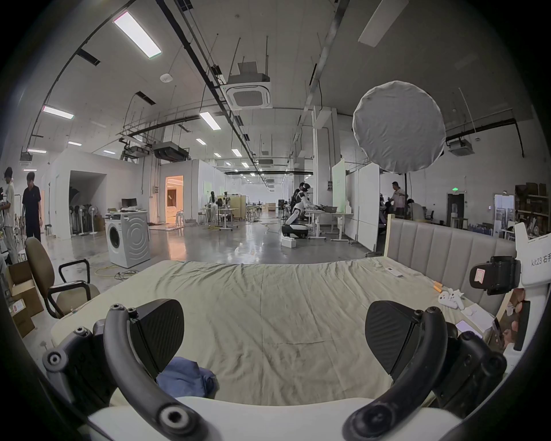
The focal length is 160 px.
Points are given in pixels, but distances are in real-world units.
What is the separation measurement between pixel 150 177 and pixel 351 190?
792.5 cm

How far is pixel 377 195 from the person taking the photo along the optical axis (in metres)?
2.61

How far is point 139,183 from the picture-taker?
18.470 ft

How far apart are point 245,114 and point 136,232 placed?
670.1 cm

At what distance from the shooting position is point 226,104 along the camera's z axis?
395.5 centimetres

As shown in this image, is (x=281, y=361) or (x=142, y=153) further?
(x=142, y=153)

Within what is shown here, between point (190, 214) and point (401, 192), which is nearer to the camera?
point (401, 192)

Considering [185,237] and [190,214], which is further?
[190,214]

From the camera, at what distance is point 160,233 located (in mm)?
4656

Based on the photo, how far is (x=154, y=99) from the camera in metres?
3.94

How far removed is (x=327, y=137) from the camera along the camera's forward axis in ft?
19.31

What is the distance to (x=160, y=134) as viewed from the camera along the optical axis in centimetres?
559.1

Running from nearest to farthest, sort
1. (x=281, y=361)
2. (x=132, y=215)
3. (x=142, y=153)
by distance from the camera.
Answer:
(x=281, y=361)
(x=132, y=215)
(x=142, y=153)

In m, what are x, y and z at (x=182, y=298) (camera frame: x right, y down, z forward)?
(-0.460, 0.381, 0.661)

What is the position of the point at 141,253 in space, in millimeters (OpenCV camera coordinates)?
(-2179, 518, 2049)

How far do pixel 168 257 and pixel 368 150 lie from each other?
11.255ft

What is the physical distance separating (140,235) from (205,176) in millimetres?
5622

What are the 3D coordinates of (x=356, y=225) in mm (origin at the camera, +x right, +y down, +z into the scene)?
(1967, 96, 3674)

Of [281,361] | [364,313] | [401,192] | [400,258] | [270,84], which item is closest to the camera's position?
[281,361]

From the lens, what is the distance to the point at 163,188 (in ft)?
20.91

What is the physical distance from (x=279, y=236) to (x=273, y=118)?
216.34 inches

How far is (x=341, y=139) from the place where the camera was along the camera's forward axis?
6.08 meters

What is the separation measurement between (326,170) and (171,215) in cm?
699.4
